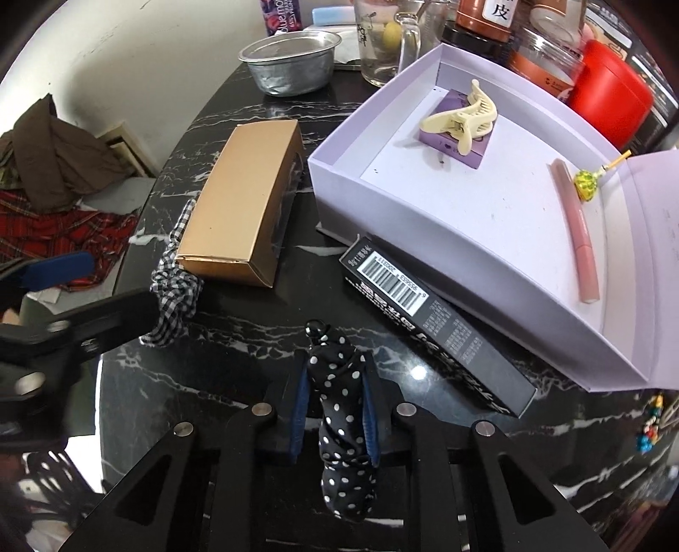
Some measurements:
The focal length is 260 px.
Printing this photo line by line beginning at the top, would the small purple card @ (444, 142) start printing earlier than the polka-dot scrunchie? Answer: yes
In a depth image where larger numbers mean farther from the camera, which would have the larger value, the small purple card @ (444, 142) or the polka-dot scrunchie? Answer: the small purple card
With image rows numbered from the top starting at zero, is the row number of the polka-dot scrunchie larger than that of the barcode? Answer: yes
From the camera's view, which side of the small purple card @ (444, 142) should you push, right or left, to slide it away from the polka-dot scrunchie? Answer: left
If this image were projected onto a thin translucent screen, which side of the polka-dot scrunchie would the small purple card @ (444, 142) seem to be on, left or right, to someone standing beside the projector? Answer: right
